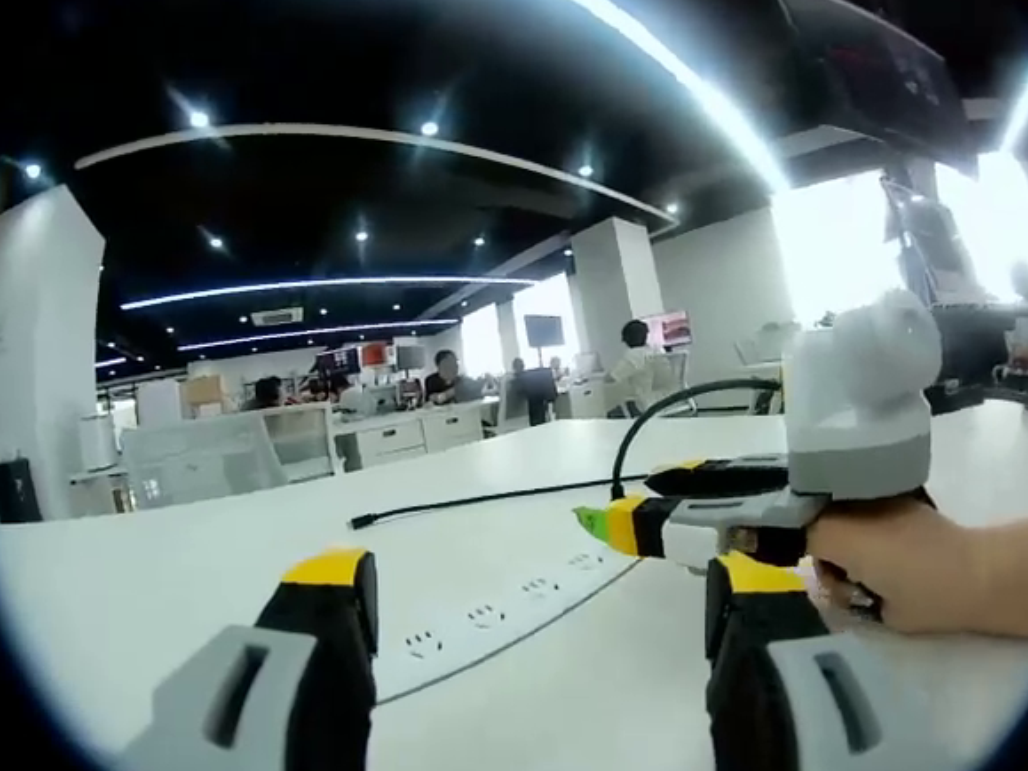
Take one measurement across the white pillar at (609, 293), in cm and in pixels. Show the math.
Physical size ~ 99.0 cm
Endpoints: (581, 297), (659, 287)
Size in the image = sqrt((659 - 581)**2 + (297 - 287)**2) = 79 px
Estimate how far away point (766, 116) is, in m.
2.272
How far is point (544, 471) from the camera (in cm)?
52.7
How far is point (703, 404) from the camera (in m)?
4.961
